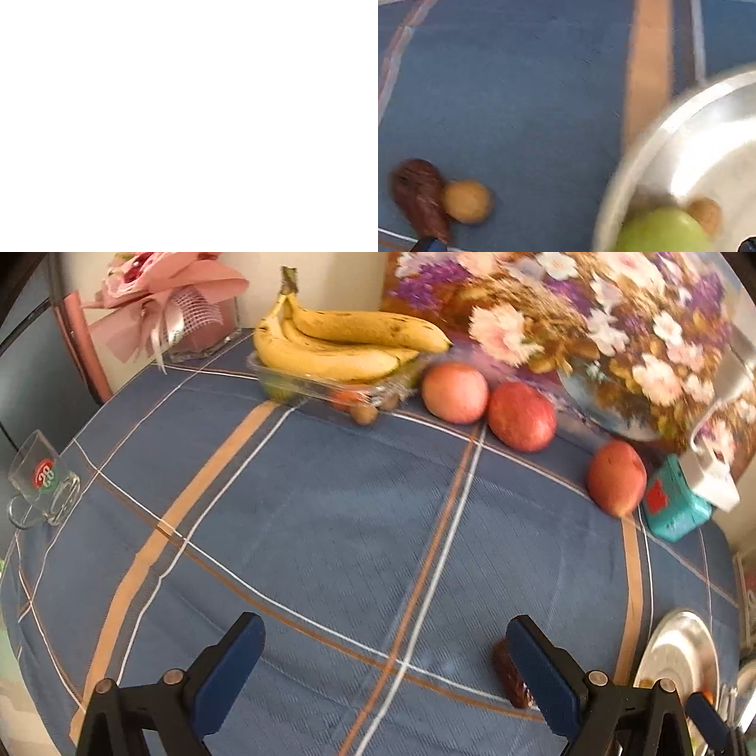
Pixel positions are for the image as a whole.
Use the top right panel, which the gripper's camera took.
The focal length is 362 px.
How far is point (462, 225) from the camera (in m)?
0.20
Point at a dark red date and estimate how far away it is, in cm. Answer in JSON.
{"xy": [419, 196], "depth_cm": 18.6}
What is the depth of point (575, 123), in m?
0.22
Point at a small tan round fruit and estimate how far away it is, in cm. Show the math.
Pixel: (466, 201)
Endpoints: (467, 180), (467, 224)
Size in pixels = 224 - 180 = 44 px
Real size: about 2.4 cm
Depth = focal length * real size / size in pixels = 362 * 2.4 / 44 = 19.7 cm
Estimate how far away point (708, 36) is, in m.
0.24
